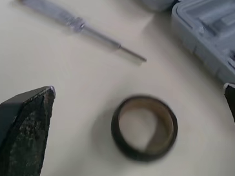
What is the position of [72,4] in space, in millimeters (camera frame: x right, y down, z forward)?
(-38, -71, 213)

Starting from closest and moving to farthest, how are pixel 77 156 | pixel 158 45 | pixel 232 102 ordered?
pixel 232 102, pixel 77 156, pixel 158 45

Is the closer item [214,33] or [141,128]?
[141,128]

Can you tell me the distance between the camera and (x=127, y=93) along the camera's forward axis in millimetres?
166

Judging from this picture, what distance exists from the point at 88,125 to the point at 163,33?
96 millimetres

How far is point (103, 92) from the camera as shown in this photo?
166 mm

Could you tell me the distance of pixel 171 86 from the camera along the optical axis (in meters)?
0.170

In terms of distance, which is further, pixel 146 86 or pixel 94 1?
pixel 94 1

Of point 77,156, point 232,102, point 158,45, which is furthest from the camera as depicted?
point 158,45

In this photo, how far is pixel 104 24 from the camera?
7.91 inches

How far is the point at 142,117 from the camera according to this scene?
15.7 centimetres

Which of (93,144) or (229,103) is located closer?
(229,103)

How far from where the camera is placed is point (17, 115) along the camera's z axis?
0.225 feet

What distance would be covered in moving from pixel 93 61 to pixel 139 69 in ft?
0.110

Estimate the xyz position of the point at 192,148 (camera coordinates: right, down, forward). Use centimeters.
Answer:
(4.3, 3.5, 14.8)

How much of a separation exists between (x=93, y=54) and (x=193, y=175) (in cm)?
10.2

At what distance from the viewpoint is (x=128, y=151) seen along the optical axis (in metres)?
0.143

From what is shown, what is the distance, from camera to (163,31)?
200 millimetres

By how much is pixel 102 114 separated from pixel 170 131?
42 mm

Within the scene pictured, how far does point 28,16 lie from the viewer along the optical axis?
0.661ft

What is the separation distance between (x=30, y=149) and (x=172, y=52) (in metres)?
0.137

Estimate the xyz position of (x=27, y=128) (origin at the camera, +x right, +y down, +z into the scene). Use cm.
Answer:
(-2.6, 1.2, 7.4)
